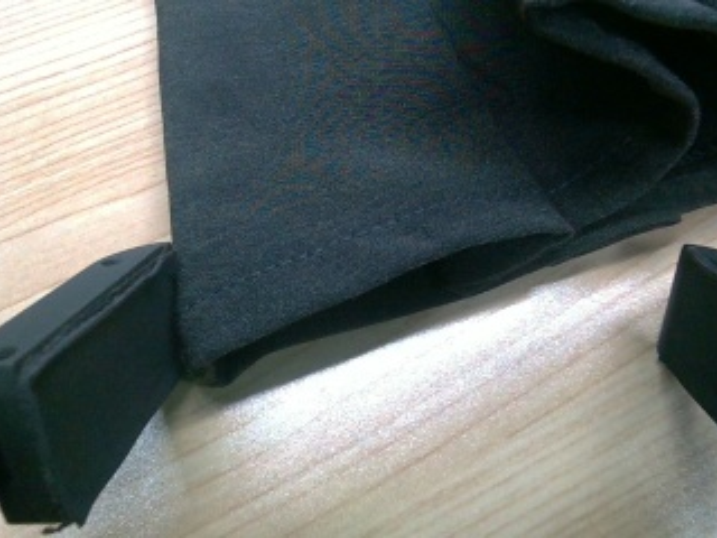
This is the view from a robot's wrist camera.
Operator: What depth does the camera see the spot at (196, 305) at (cm)? Digits only.
Robot: 8.7
Operator: Does the gap between the lens and the spot at (350, 153) exceed 20 centimetres?
Robot: no
Operator: Guess how far the spot at (294, 158) is from the lens. Answer in cm. Digits only.
Robot: 10.0
Operator: Give the depth of the spot at (440, 420) relative to the camera. Answer in cm. Digits only.
Robot: 10.4
Operator: Compare the depth of the spot at (50, 308) and the spot at (209, 422). Which is farther?
Robot: spot at (209, 422)
Operator: At what distance from the camera does the spot at (514, 424) appear (cm)? Digits only.
Robot: 10.3
Operator: Based on this photo, what's the distance between the spot at (294, 158) and the spot at (50, 308) (cm)? Digits only.
Robot: 5.1
Operator: Could you work out the distance between the spot at (209, 422) and the spot at (350, 153) (cm)? Digits only.
Robot: 6.5
